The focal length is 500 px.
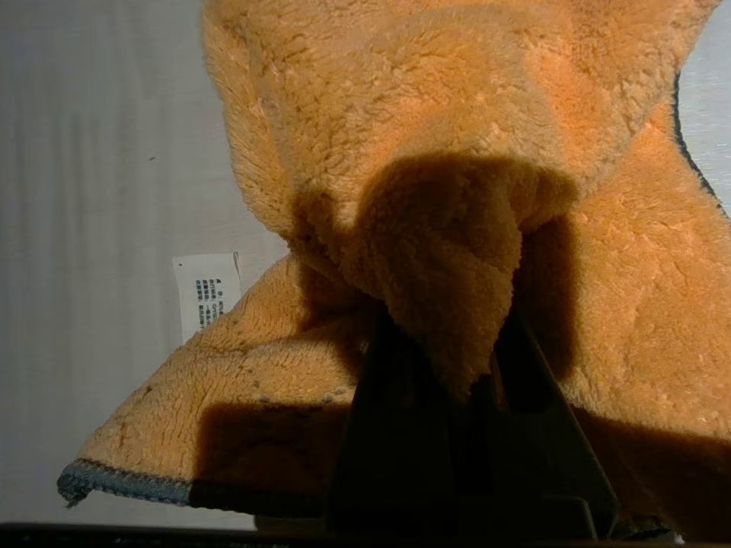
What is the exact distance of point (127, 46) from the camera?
151mm

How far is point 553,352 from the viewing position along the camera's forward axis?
0.113 meters

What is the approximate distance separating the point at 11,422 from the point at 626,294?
19.4 cm

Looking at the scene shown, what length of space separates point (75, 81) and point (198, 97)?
0.133 ft

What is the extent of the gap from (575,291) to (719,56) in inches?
2.80

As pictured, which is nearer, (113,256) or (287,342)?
(287,342)

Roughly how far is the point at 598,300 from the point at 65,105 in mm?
162

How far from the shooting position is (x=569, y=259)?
112mm

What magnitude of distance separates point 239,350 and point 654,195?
107 millimetres

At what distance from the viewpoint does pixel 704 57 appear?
0.119 m

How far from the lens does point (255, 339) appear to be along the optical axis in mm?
128

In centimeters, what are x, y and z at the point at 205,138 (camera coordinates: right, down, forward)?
(-4.6, -3.9, 14.8)

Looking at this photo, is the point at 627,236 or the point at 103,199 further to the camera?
the point at 103,199

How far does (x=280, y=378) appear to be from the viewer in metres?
0.120

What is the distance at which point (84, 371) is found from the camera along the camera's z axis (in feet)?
0.537

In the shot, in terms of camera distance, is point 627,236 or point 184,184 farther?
point 184,184

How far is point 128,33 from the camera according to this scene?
15.0 cm

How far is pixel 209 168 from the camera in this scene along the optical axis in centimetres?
14.8

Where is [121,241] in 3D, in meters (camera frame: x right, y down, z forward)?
(-0.074, -0.010, 0.156)

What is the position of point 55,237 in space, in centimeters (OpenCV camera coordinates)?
(-9.7, -1.2, 16.1)
